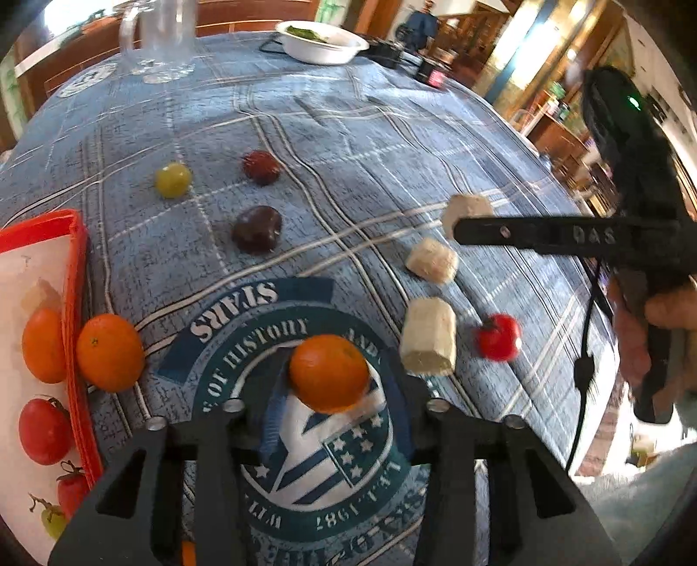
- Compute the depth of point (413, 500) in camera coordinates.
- 10.5 centimeters.
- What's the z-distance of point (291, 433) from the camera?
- 11.0 centimeters.
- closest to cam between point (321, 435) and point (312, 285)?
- Point (321, 435).
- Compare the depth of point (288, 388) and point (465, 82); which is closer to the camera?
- Point (288, 388).
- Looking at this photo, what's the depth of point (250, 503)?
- 8.7 centimeters.
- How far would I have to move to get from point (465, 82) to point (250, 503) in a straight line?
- 350.4 centimeters.
